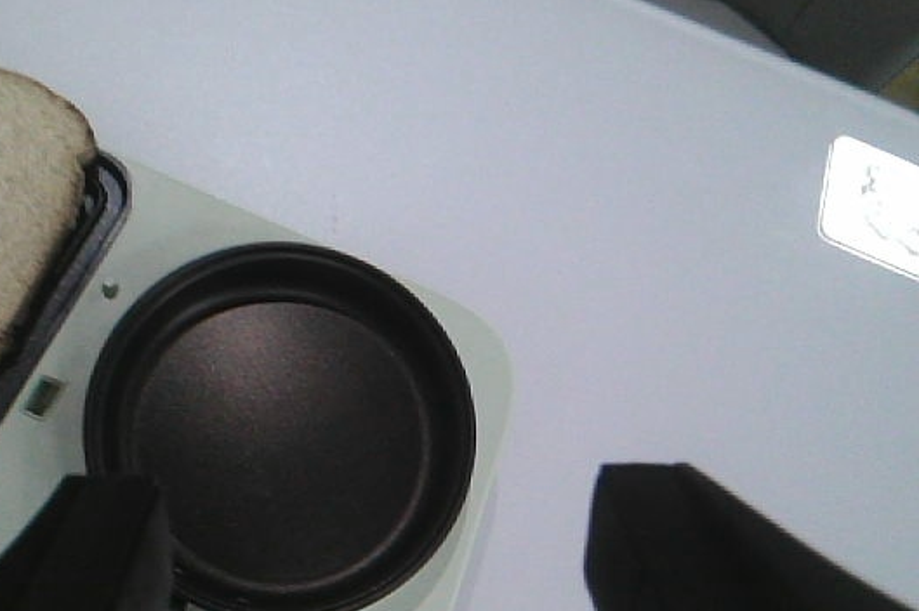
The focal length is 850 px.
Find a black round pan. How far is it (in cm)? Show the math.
Position in the image: (280, 426)
Edge pixels: (170, 272), (401, 584)
Apparent size = sqrt((401 - 170)**2 + (584 - 272)**2) = 388 px
Real size ~ 16.2 cm
Distance = focal length * real size / apparent size = 850 * 16.2 / 388 = 35.5 cm
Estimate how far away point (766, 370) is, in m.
0.50
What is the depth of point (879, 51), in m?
0.94
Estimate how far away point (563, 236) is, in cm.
51.8
